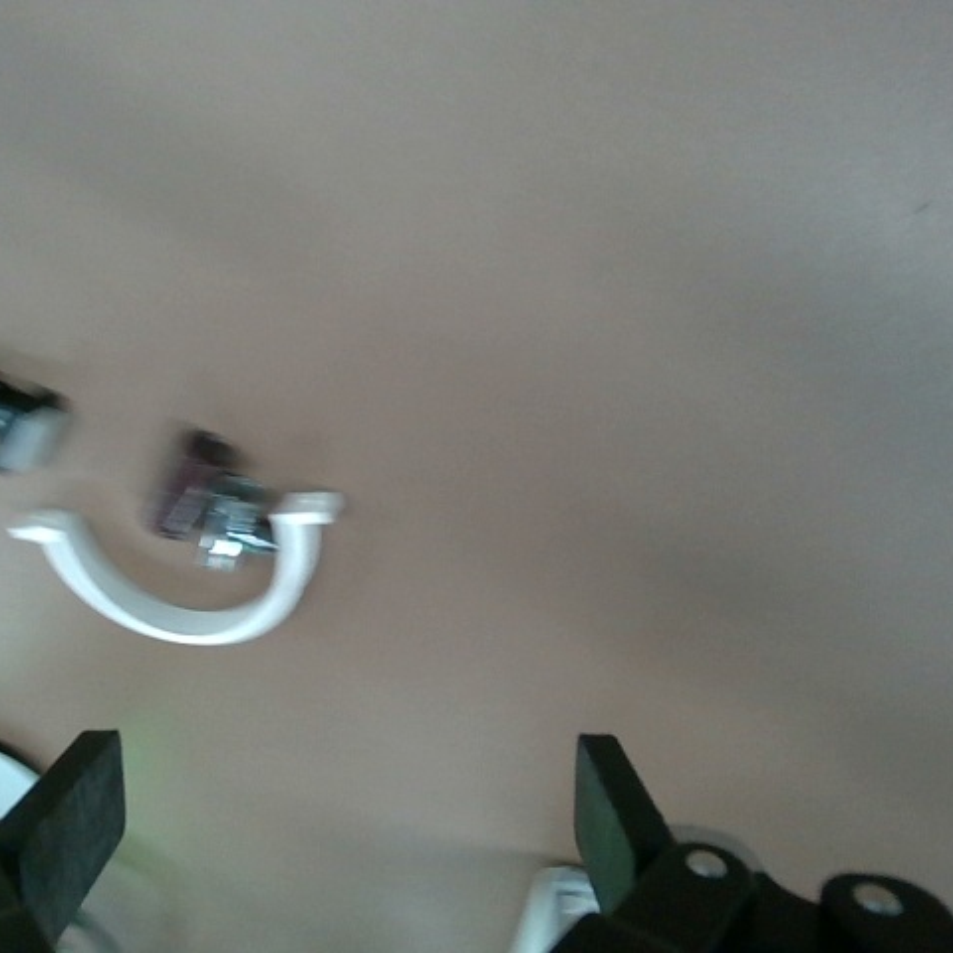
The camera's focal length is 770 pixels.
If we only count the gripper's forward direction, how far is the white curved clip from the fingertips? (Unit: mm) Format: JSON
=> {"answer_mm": 307}
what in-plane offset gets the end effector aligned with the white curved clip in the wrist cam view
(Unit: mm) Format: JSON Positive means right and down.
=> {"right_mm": -198, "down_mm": -7}
